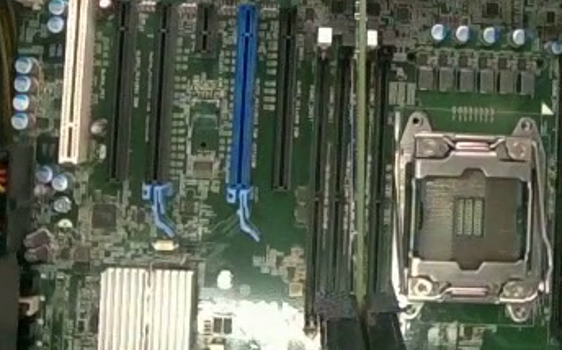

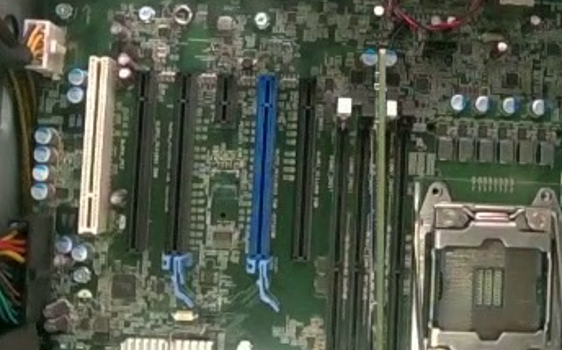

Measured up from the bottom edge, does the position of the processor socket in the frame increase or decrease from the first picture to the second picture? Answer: Decrease.
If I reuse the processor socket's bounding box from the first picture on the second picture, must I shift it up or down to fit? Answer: Down.
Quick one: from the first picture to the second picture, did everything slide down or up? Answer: Down.
